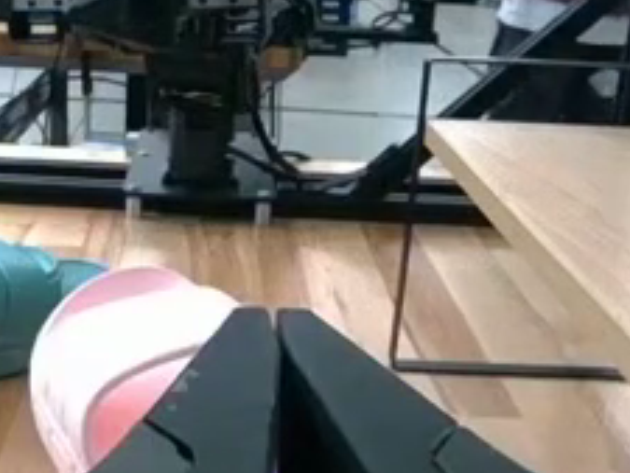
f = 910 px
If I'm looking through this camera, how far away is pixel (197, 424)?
About 0.073 m
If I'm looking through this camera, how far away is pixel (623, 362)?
About 0.252 m
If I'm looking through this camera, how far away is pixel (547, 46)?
About 0.760 m
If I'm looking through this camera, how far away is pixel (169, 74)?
About 0.732 m
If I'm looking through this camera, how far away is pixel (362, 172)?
About 0.793 m
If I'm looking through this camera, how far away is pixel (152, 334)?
About 0.352 m
